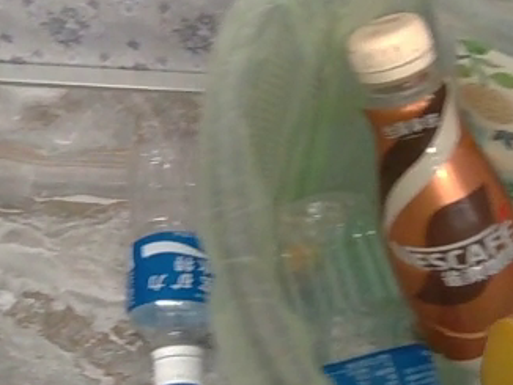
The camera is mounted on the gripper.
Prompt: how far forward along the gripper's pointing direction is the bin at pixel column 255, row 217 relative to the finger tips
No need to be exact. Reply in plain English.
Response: 6 centimetres.

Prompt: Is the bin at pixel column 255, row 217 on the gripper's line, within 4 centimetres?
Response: yes

